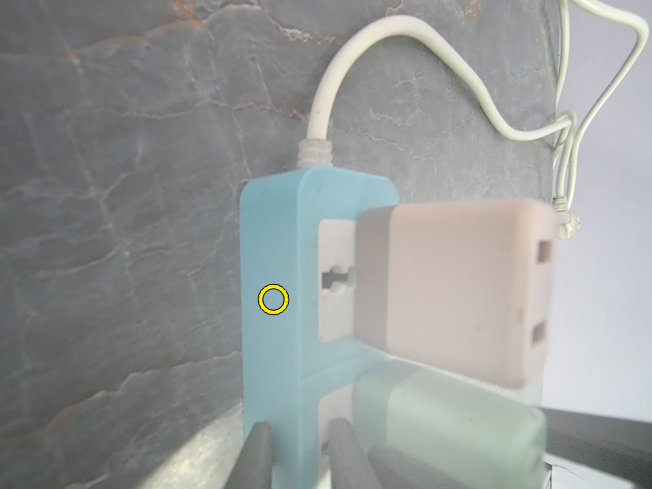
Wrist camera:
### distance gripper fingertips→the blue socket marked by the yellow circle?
Approximately 1.7 inches

